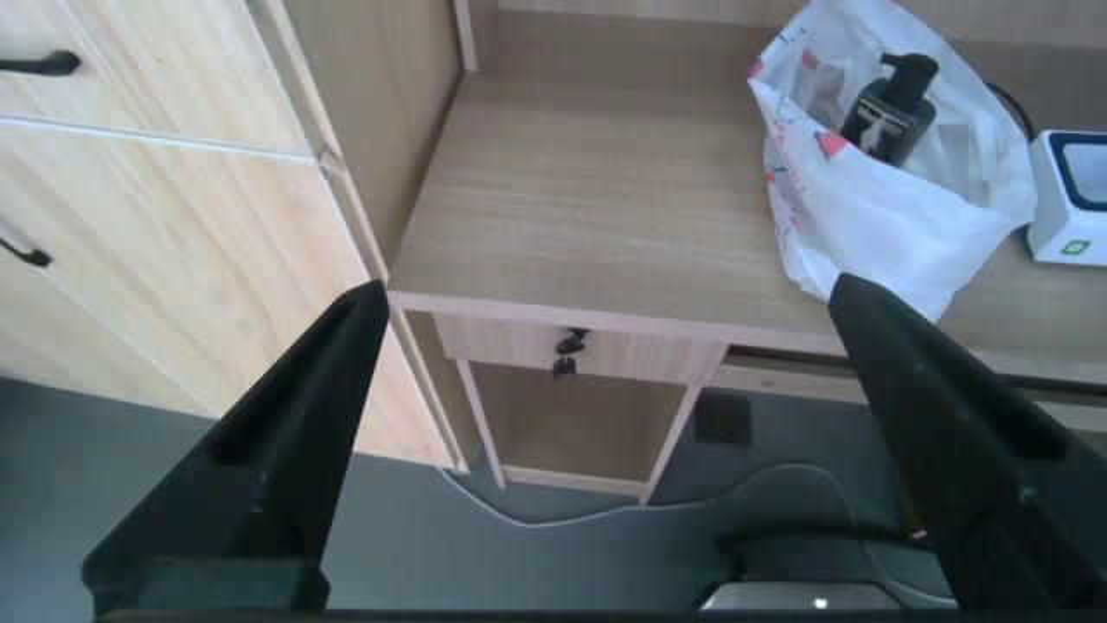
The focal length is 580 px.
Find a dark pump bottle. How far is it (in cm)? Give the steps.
Location: (889, 118)
Opposite edges: (867, 86), (930, 124)
Size in the image = √((930 − 867)² + (124 − 86)²) = 74 px
True size ≈ 6.3 cm
Depth = focal length × true size / size in the image = 580 × 6.3 / 74 = 49.4 cm
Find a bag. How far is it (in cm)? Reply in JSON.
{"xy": [905, 225], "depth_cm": 43.1}
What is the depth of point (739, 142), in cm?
62.6
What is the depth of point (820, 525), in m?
1.089
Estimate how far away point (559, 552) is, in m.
1.072
